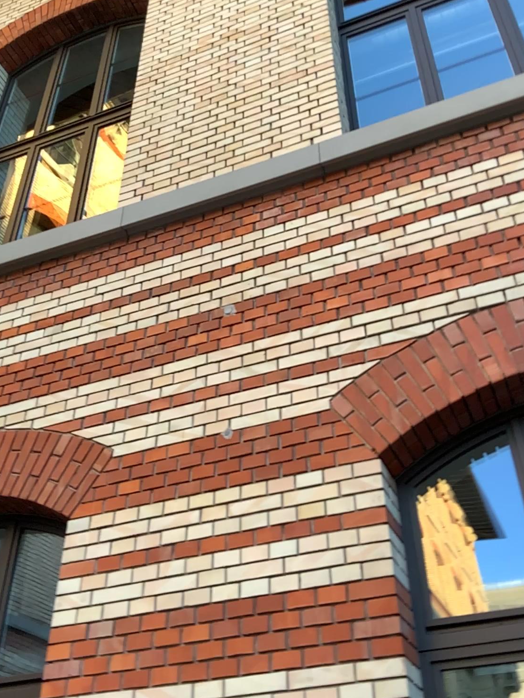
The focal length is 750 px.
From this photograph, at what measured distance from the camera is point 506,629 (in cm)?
283

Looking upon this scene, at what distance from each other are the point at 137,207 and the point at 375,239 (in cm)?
167

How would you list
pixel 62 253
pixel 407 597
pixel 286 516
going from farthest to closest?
pixel 62 253 → pixel 286 516 → pixel 407 597

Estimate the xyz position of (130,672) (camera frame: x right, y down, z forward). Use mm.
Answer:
(-525, 1292, 3081)

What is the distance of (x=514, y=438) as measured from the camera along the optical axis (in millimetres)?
3383

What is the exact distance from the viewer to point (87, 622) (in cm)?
329

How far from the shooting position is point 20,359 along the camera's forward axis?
443 cm

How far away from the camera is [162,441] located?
367cm

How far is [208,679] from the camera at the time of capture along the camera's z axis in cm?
294

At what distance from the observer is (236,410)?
3.62m

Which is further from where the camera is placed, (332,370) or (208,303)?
(208,303)

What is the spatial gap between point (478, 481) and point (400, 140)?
6.34 feet

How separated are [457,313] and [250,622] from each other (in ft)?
5.29

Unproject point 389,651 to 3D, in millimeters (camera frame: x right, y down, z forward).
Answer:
(462, 1091, 2755)

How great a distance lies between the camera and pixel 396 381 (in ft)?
11.0

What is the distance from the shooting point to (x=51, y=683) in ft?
10.5

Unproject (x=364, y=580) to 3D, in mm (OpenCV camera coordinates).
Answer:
(399, 895, 2943)

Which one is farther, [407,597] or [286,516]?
[286,516]

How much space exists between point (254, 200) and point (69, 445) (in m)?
1.74

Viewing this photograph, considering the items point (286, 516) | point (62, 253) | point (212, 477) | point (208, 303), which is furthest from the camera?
point (62, 253)

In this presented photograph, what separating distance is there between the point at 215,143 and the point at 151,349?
1.60m

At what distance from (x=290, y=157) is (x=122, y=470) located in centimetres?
203
